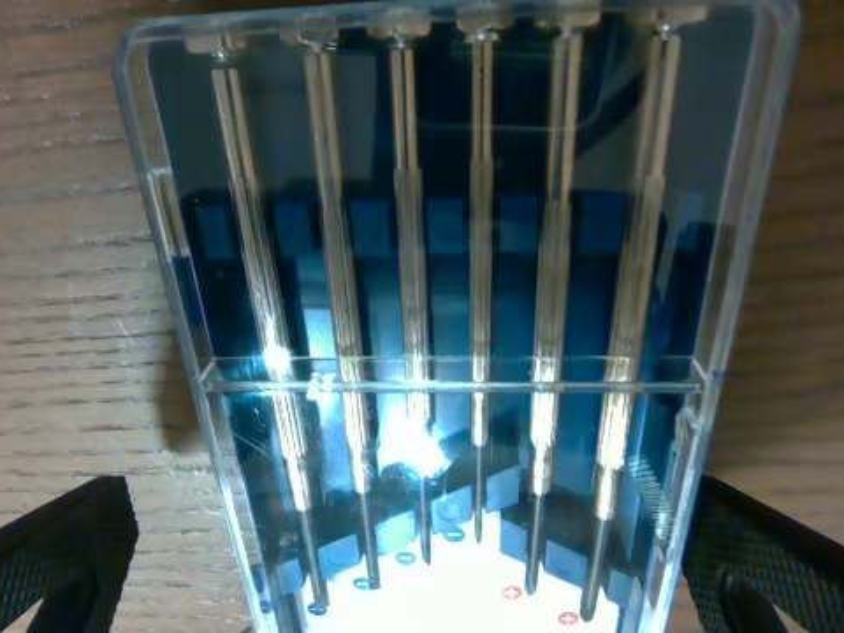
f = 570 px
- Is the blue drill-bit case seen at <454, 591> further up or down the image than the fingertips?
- Down
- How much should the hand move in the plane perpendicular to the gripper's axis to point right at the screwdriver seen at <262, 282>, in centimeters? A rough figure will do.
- Left 2 cm, up 4 cm
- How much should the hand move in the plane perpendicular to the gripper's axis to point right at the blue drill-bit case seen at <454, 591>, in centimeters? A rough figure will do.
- Right 1 cm, down 2 cm
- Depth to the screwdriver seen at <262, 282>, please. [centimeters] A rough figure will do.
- 8 cm
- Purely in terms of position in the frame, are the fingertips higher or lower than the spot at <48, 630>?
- Higher
